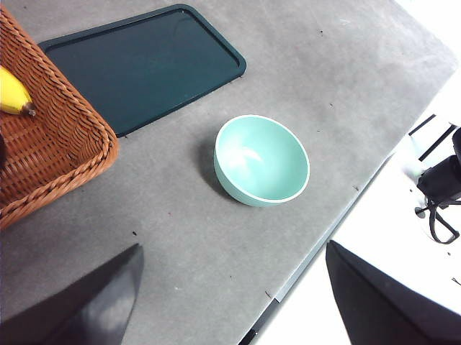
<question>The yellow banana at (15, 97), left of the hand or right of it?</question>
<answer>Left</answer>
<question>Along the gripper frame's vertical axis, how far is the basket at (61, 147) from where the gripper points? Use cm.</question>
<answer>Down: 2.7 cm</answer>
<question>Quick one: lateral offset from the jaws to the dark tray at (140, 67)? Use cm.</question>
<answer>Left: 13.4 cm</answer>
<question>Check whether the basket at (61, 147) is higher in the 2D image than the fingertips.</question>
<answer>Yes</answer>
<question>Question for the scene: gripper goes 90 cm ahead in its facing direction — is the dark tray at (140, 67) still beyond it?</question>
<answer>No</answer>
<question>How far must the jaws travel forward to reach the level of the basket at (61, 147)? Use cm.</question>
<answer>23.5 cm</answer>
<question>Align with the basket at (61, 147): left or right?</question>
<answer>Left</answer>
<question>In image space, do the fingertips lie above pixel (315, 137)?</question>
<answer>No</answer>
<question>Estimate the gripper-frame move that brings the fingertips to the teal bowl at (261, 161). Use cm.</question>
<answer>Right: 3.4 cm; down: 7.1 cm; forward: 32.1 cm</answer>
